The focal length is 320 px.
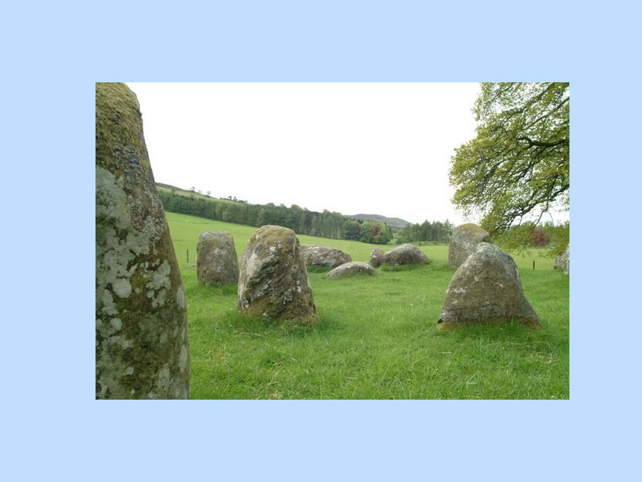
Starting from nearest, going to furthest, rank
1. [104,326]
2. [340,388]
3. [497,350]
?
[104,326], [340,388], [497,350]

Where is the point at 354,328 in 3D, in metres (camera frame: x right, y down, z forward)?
(0.62, 1.63, 6.01)

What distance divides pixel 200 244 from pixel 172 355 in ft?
28.8

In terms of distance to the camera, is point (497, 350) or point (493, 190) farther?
point (493, 190)

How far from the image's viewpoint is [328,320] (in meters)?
6.35

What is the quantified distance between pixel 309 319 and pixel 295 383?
216 centimetres

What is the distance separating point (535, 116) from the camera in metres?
9.39

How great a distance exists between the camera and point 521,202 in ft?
33.4

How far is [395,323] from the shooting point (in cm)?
614

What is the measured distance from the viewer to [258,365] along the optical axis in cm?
430

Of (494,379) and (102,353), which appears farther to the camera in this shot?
(494,379)

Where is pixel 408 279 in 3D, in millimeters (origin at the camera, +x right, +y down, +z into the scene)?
(3662, 1629, 13448)

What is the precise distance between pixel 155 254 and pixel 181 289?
0.39 metres

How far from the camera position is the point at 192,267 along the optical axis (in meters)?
14.0

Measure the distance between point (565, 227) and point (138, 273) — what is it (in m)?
12.7

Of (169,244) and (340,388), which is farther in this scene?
(340,388)

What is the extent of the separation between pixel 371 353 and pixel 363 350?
189 millimetres

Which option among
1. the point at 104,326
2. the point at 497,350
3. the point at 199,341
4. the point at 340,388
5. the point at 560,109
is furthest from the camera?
the point at 560,109

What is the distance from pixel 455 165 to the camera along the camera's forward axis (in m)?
11.0

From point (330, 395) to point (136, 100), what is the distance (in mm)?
3446

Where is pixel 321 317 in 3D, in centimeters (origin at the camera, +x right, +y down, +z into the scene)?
(2, 154, 659)

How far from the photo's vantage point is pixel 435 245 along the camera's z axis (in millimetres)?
23665

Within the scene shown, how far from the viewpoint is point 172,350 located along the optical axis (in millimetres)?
2602
